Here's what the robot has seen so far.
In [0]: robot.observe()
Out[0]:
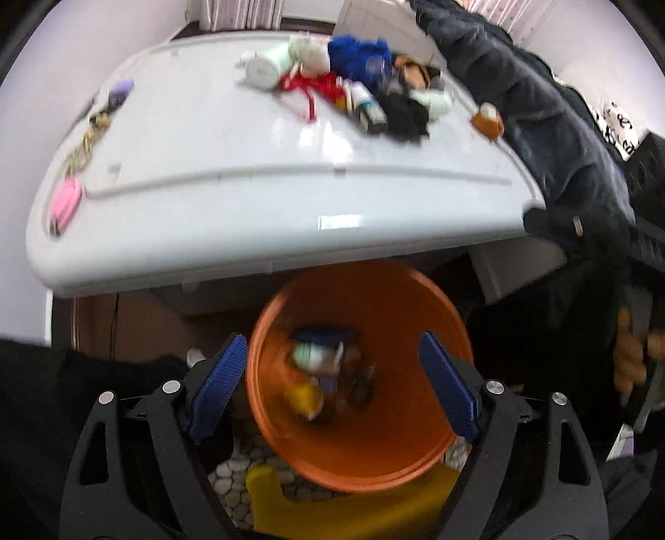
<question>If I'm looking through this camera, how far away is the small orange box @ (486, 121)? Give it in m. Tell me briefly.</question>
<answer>The depth is 0.303 m.</answer>
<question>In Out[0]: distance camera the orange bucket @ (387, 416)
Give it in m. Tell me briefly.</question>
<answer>It's about 0.346 m away.</answer>
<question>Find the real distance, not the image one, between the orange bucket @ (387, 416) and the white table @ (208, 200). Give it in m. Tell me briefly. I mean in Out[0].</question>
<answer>0.375 m or so.</answer>
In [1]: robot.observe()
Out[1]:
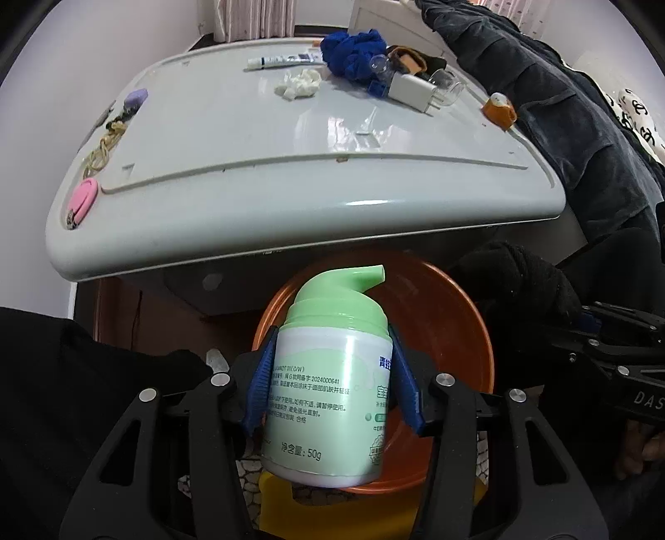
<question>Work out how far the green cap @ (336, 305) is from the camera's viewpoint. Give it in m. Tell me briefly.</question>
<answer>0.093 m or so.</answer>
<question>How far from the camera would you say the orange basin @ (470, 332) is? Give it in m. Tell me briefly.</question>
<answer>Depth: 0.247 m.</answer>
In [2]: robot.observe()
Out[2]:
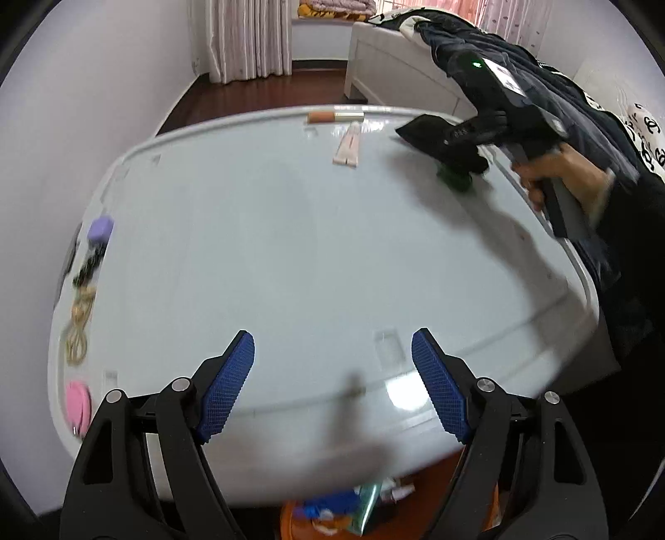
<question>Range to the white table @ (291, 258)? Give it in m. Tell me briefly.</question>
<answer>It's about 0.210 m away.</answer>
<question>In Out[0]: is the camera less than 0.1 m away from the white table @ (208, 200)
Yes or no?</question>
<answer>No</answer>
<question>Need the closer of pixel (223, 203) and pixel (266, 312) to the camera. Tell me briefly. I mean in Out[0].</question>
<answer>Pixel (223, 203) is the nearer one.</answer>
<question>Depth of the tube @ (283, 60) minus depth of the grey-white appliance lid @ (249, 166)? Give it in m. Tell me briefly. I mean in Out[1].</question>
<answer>The tube @ (283, 60) is 0.092 m farther back.</answer>
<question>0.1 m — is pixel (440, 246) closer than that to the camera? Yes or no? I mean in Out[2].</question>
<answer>No</answer>
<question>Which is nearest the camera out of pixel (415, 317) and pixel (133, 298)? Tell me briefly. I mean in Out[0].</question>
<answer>Pixel (415, 317) is closest.</answer>
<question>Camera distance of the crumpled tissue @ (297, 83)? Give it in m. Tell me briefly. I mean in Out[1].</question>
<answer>I'd say 0.243 m.</answer>
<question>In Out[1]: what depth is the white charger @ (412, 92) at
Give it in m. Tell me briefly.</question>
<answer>Roughly 0.244 m from the viewpoint.</answer>
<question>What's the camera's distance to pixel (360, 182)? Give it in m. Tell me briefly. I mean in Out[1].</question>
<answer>Depth: 0.185 m.</answer>
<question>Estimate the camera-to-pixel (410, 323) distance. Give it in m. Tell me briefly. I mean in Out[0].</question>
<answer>Looks like 0.329 m.</answer>
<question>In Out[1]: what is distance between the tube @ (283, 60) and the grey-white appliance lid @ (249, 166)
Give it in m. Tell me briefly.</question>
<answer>Around 0.239 m, point to point.</answer>
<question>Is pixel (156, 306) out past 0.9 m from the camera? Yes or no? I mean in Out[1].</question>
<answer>No</answer>
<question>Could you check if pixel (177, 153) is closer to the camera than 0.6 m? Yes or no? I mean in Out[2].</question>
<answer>Yes</answer>
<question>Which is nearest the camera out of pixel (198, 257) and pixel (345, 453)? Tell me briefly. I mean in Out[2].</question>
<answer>Pixel (345, 453), it seems.</answer>
